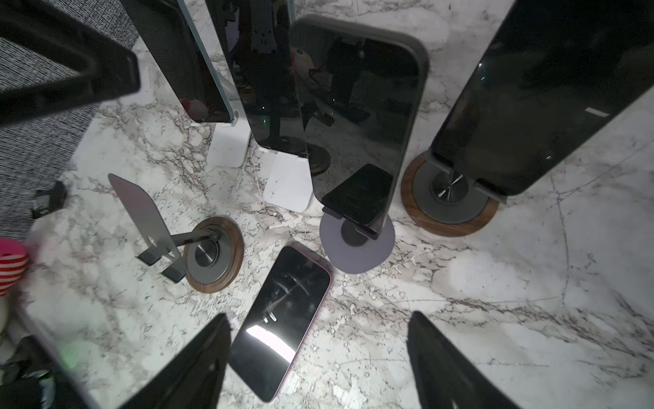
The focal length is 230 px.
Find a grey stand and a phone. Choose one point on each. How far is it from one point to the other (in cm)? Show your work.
Grey stand: at (209, 240), depth: about 30.7 cm
Phone: at (289, 299), depth: about 26.4 cm
Difference across the image: about 12.5 cm
Depth difference = 30.7 - 26.4 = 4.3 cm
Distance = sqrt(difference across the image^2 + depth difference^2) = sqrt(12.5^2 + 4.3^2) = 13.2 cm
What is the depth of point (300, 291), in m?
0.262
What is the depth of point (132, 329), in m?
0.324
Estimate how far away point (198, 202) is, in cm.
35.0
